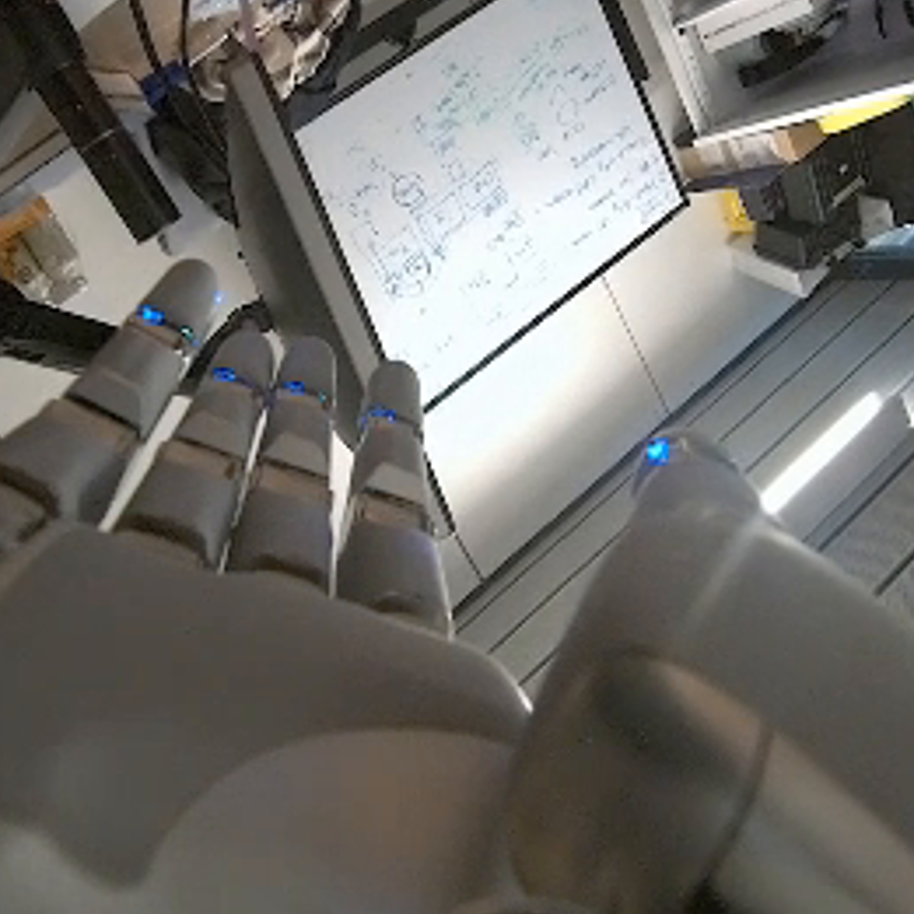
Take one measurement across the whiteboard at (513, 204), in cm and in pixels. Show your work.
Physical size ≈ 77.2 cm
Edges: (415, 56), (572, 292)
Apparent size = √((572 - 415)² + (292 - 56)²) = 283 px
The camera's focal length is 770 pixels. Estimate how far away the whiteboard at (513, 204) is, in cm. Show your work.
Depth = focal length · physical size / apparent size = 770 · 77.2 / 283 = 210.0 cm
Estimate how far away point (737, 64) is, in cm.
258.9
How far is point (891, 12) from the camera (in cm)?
204.9
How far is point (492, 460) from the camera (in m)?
2.582
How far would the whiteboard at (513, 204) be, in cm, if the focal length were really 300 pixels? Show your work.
Depth = focal length · physical size / apparent size = 300 · 77.2 / 283 = 81.8 cm
